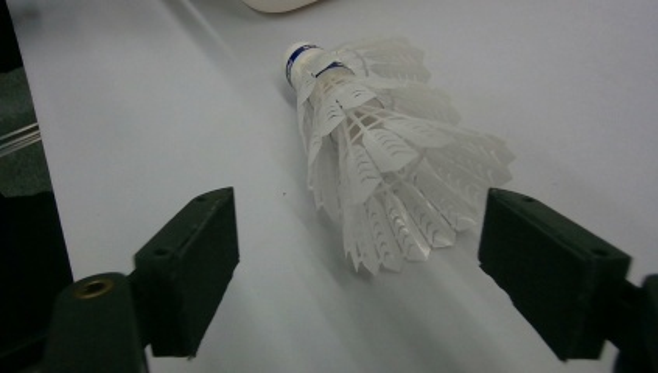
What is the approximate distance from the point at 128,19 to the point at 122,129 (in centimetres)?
11.7

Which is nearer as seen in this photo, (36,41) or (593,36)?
(593,36)

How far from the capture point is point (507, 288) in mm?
85

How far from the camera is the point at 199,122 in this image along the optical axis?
185 millimetres

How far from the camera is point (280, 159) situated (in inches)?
6.63

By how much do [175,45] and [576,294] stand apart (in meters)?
0.250

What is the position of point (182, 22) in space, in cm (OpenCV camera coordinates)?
(-10.5, -11.8, 24.2)

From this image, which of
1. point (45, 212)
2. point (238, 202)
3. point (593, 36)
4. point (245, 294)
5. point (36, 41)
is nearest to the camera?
point (245, 294)

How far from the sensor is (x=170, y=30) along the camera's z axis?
23.7 cm

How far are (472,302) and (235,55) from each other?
195 mm

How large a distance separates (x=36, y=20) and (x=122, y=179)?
0.186 metres

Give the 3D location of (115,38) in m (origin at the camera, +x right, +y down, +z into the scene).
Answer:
(-0.149, -0.104, 0.234)

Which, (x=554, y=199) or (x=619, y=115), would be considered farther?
(x=619, y=115)

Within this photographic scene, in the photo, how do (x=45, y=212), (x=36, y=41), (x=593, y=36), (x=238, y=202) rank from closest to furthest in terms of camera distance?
(x=238, y=202) < (x=593, y=36) < (x=36, y=41) < (x=45, y=212)

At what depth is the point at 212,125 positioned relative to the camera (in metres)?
0.184

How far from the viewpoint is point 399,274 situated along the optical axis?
134 millimetres

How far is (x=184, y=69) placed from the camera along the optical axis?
0.212 m

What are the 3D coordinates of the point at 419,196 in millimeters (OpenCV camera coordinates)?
(37, 4, 137)

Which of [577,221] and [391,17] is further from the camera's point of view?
[391,17]

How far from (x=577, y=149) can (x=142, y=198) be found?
211 mm

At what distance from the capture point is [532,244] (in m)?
0.075

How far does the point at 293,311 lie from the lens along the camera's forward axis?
128mm

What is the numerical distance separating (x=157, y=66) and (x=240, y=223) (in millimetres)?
134
